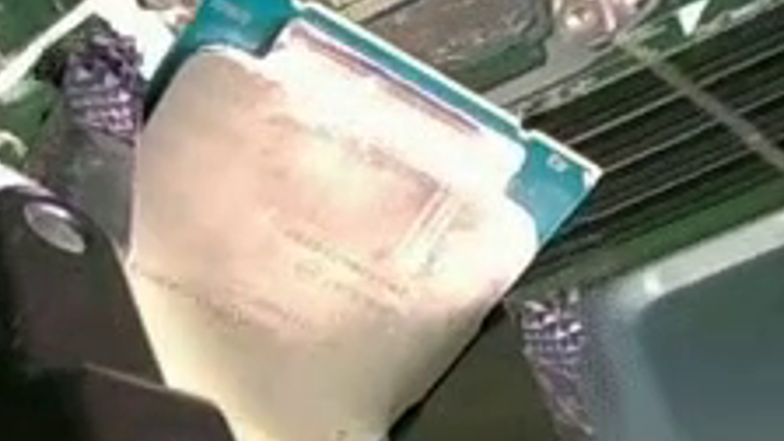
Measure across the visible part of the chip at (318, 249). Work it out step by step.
True size ≈ 4.2 cm
Opposite edges: (137, 143), (469, 338)
Apparent size = √((469 − 137)² + (338 − 143)²) = 385 px
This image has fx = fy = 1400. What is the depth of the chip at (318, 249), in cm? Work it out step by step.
Depth = focal length × true size ÷ apparent size = 1400 × 4.2 ÷ 385 = 15.3 cm
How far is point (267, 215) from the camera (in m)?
0.142
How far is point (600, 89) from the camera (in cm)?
29.5
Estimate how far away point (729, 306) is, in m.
0.304
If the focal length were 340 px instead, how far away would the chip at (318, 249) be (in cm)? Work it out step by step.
Depth = focal length × true size ÷ apparent size = 340 × 4.2 ÷ 385 = 3.7 cm
